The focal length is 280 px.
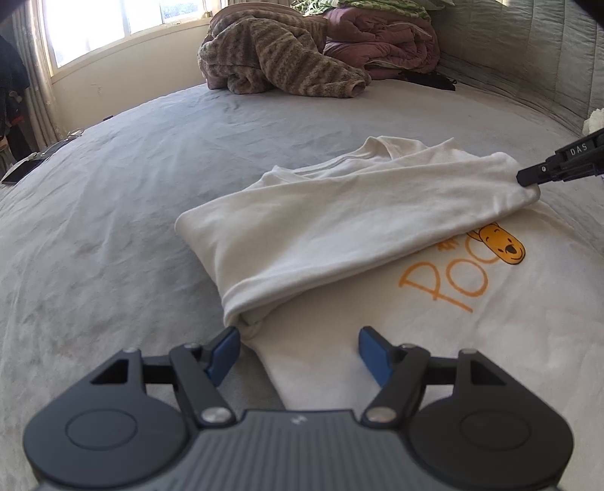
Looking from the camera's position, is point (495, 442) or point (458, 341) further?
point (458, 341)

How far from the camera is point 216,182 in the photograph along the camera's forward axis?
0.308 meters

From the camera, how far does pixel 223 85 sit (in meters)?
0.788

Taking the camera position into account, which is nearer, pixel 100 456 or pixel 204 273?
pixel 100 456

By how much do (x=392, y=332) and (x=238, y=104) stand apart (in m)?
0.672

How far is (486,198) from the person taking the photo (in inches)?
9.39

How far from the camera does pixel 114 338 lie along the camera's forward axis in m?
0.166

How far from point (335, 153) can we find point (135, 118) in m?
0.801

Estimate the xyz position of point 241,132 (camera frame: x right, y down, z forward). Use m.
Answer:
(-0.096, -0.228, 0.436)

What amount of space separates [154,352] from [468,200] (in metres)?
0.296

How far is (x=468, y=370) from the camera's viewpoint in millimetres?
69

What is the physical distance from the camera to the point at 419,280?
183 millimetres

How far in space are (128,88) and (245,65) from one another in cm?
172.7

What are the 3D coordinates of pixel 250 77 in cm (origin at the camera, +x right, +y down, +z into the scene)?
(-13.4, -53.0, 65.7)

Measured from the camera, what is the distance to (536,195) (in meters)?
0.217

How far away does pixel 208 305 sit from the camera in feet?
0.603

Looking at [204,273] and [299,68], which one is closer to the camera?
[204,273]

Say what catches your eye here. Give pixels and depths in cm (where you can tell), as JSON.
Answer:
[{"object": "folded mauve quilt", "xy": [380, 40], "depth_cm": 73.9}, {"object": "striped brown blanket", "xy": [271, 57], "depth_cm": 57.9}, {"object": "bright window", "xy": [114, 22]}, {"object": "grey bed cover", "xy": [114, 233], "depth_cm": 25.7}, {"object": "white T-shirt", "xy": [340, 233], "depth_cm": 20.9}]
